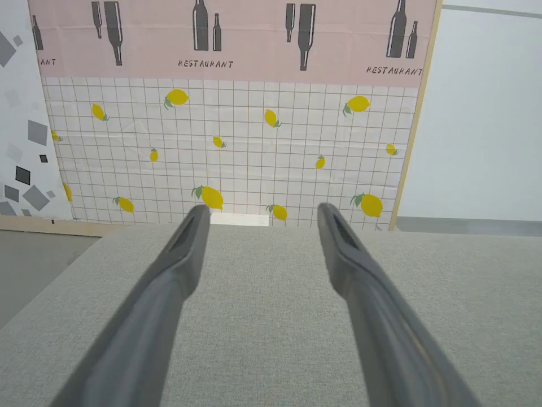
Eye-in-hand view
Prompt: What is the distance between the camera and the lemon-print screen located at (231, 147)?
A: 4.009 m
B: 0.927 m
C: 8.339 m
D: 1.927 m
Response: B

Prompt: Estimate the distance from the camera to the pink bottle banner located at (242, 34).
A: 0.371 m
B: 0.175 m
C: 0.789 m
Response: C

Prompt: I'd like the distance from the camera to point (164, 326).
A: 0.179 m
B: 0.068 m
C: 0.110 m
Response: B

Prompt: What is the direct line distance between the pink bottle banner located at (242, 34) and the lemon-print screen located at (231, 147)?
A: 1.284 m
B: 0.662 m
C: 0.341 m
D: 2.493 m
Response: C

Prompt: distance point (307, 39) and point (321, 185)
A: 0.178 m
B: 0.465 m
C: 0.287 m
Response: B

